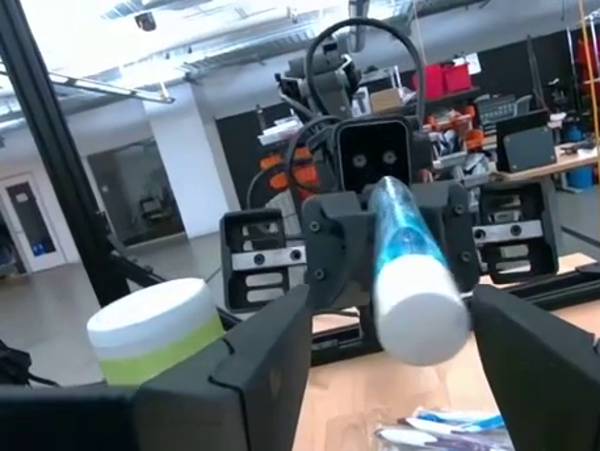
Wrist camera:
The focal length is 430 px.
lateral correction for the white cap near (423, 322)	right 0.006 m
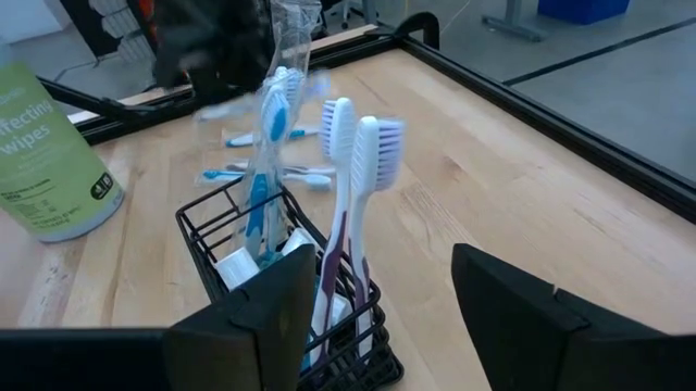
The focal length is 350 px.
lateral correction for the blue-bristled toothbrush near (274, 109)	left 0.049 m
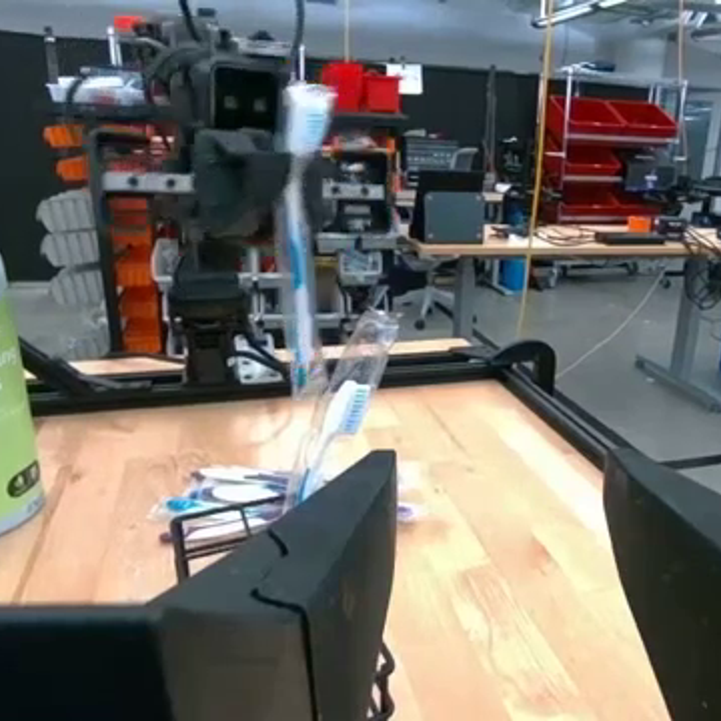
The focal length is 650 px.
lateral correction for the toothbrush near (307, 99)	left 0.080 m
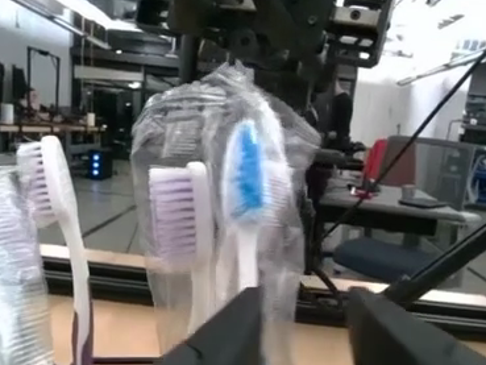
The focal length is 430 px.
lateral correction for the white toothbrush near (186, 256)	left 0.035 m
